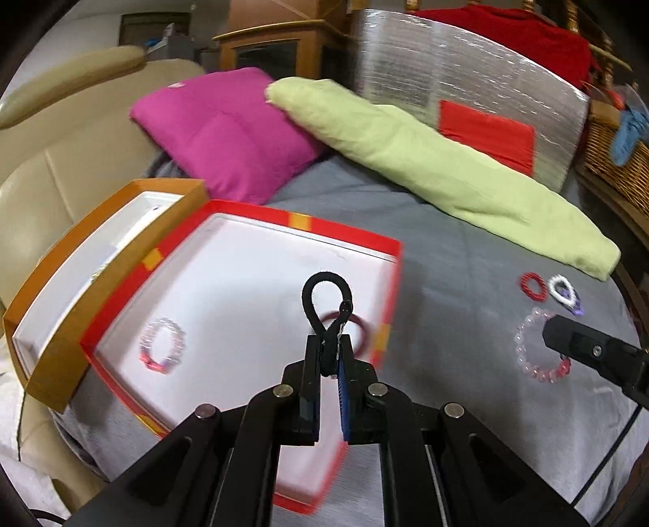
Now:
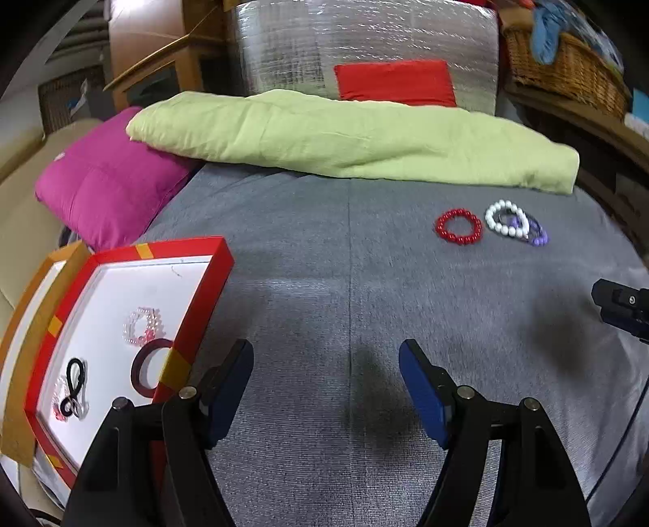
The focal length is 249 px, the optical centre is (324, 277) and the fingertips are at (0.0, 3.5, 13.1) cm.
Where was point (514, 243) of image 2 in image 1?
[563, 309]
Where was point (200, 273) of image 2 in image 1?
[376, 265]
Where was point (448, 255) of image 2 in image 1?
[526, 304]
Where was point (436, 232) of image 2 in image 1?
[520, 285]
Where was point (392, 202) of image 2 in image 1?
[492, 252]
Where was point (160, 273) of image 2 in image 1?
[314, 248]
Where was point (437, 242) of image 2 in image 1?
[520, 293]
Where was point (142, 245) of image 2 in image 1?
[302, 215]
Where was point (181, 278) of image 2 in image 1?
[345, 261]
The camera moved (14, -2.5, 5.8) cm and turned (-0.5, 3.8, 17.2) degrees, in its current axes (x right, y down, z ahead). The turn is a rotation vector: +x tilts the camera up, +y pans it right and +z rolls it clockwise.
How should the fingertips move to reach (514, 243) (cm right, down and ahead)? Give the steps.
Same point in image 1: (563, 309)
Lens distortion: too large to triangulate
Depth ≈ 21.9 cm
Right of the camera ≈ 21.6 cm
Down from the camera ≈ -3.8 cm
Offset = (right, down, depth) - fingertips = (21.6, -3.8, 21.9) - (0.0, 3.5, 13.1) = (21.6, -7.3, 8.8) cm
Between the fingers? no
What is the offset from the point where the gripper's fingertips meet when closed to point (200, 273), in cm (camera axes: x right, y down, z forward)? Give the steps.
Same point in image 1: (376, 265)
Lens distortion: small
Without the rotation = (376, 265) rotated by (0.5, -3.8, -17.2) degrees = (353, 251)
Shift in x = 353 - 200 = 153 px
Pixels from centre = 353 - 324 = 29 px
Depth = (focal length * move right - pixels from centre * move ahead) / shift = (249 * 14 - 29 * 5.8) / 153 = (3486 - 168.2) / 153 = 3317.8 / 153 = 21.7 cm
Right of the camera ≈ -11.8 cm
Down from the camera ≈ -0.5 cm
Offset = (right, down, depth) - fingertips = (-11.8, -0.5, 21.7) - (0.0, 3.5, 13.1) = (-11.8, -4.0, 8.6) cm
Between the fingers? no
